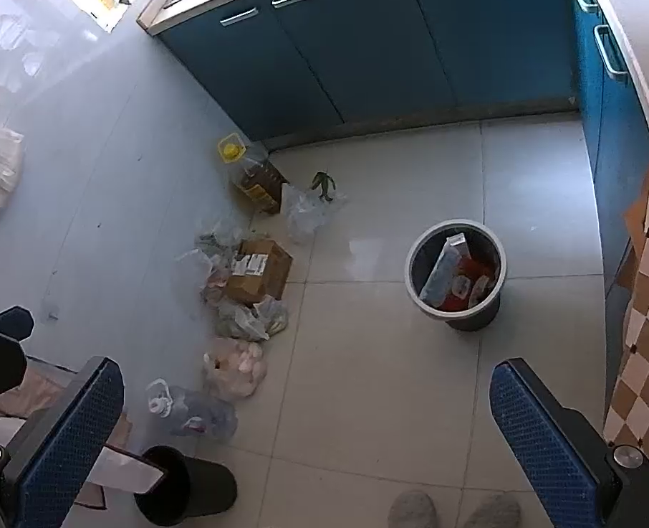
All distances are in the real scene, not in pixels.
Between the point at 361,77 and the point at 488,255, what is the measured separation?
666 mm

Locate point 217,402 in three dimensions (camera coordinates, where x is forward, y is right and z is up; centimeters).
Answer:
(131.3, -33.0, -43.7)

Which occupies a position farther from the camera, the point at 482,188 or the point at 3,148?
the point at 482,188

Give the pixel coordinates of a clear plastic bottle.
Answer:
(187, 411)

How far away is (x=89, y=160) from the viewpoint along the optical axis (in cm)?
101.4

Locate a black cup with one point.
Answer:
[187,486]

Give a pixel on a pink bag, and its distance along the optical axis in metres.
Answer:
(233,368), 1.347 metres

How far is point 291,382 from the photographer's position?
132.6 cm

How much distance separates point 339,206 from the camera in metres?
1.523

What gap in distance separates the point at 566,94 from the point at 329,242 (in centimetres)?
91.7

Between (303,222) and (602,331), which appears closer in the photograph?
(602,331)

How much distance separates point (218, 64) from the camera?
1301 mm

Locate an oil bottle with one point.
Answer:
[255,175]

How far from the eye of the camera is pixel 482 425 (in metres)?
1.029

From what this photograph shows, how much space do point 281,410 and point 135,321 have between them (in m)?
0.508

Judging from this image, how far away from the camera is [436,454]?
3.448 feet

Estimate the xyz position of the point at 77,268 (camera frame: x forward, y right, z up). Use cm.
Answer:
(98.8, -61.6, -2.2)

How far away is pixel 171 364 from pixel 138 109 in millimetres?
765

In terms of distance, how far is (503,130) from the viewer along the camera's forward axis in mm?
1336

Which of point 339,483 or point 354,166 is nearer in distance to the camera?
point 339,483

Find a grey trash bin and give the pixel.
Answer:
(455, 275)

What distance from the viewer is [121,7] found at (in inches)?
42.82

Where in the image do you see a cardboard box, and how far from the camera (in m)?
[265,267], 1.377 m
